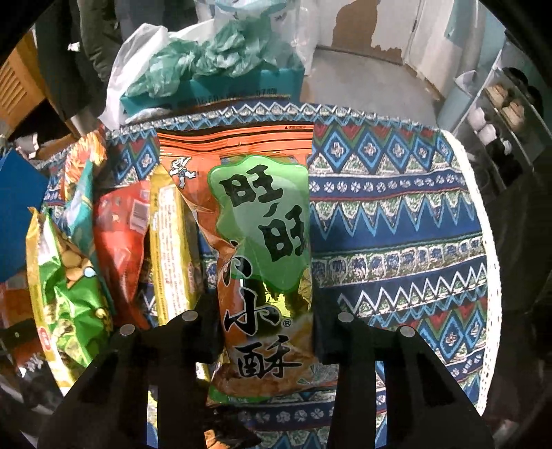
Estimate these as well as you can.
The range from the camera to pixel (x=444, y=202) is 16.1 cm.
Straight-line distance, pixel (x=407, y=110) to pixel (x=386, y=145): 97.4 cm.
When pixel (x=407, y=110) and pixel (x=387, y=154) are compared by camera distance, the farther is pixel (x=407, y=110).
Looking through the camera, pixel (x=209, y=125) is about 20.8 cm away.
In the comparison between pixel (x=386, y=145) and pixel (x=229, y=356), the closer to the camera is pixel (x=229, y=356).
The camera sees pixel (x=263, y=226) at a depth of 8.0 cm.
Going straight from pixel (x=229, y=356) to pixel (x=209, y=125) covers 21.3 cm.
